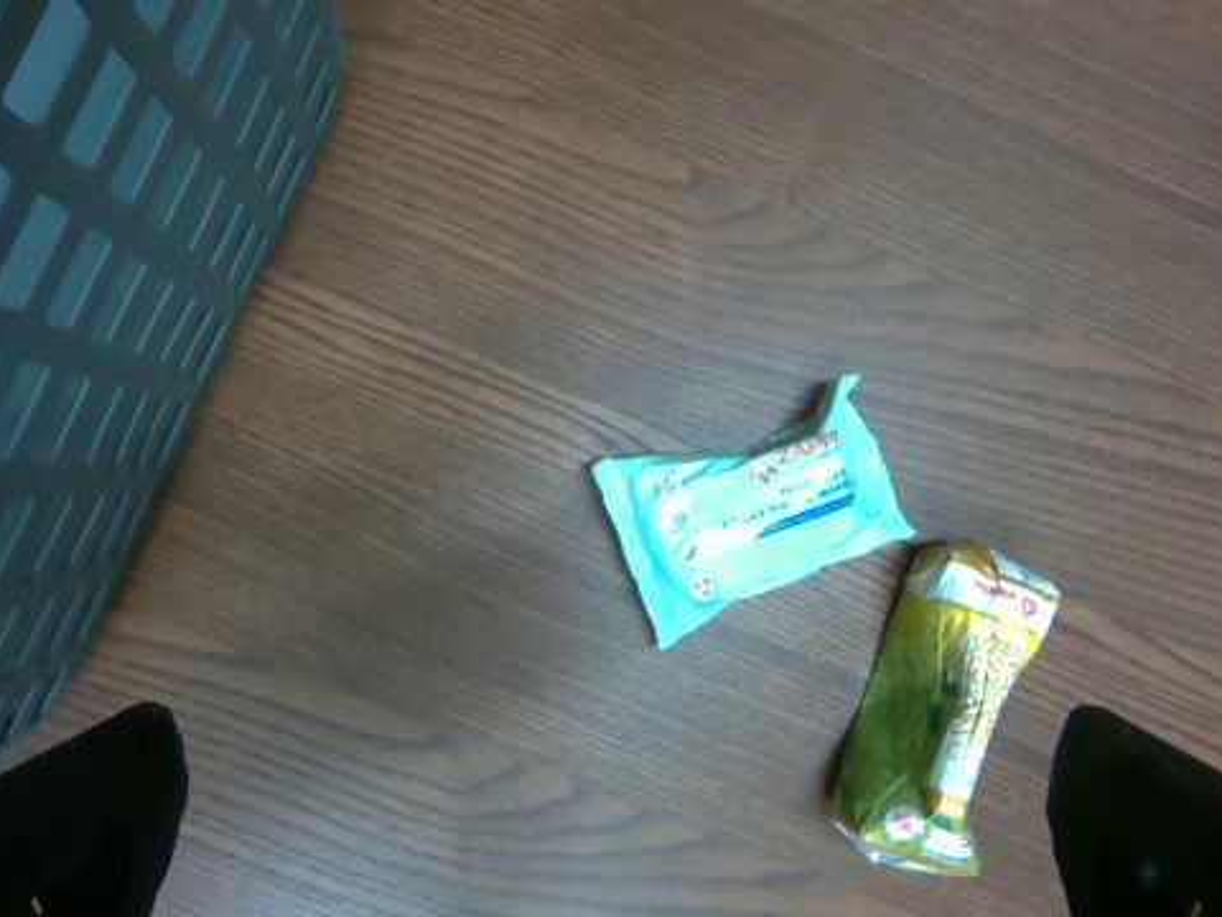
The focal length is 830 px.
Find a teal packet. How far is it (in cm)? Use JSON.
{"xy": [734, 523], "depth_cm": 35.0}
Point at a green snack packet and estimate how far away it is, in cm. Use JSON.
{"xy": [976, 607], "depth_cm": 34.1}
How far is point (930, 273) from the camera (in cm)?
39.6
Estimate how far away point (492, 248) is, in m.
0.377
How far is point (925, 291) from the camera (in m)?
0.395
